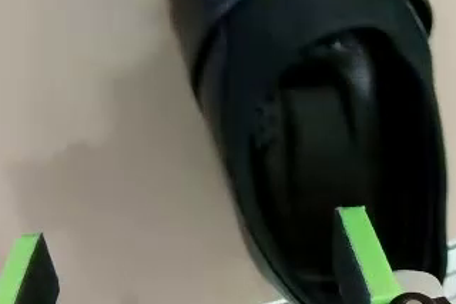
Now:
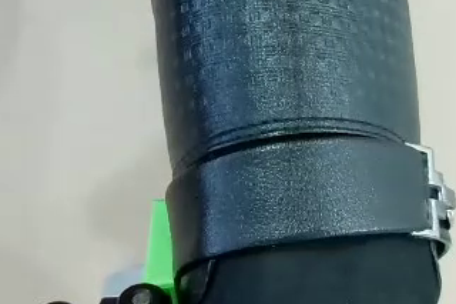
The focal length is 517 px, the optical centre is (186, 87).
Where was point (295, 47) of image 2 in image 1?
moved
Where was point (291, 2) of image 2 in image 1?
moved
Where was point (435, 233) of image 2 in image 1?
on the gripper
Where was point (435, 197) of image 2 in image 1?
on the gripper
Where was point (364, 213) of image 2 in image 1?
moved
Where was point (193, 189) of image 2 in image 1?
on the gripper
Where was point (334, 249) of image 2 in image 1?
on the gripper
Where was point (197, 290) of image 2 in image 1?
on the gripper
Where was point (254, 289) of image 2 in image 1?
on the gripper
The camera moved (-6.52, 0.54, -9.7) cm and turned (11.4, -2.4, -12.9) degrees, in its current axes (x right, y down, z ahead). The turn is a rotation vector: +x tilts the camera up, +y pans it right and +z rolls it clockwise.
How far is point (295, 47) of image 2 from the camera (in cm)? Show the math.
Match in image 1: it moved, so can't triangulate
Depth by eye ~ 10.5 cm
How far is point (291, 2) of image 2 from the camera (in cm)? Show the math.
Match in image 1: it moved, so can't triangulate
Depth by eye ~ 10.7 cm
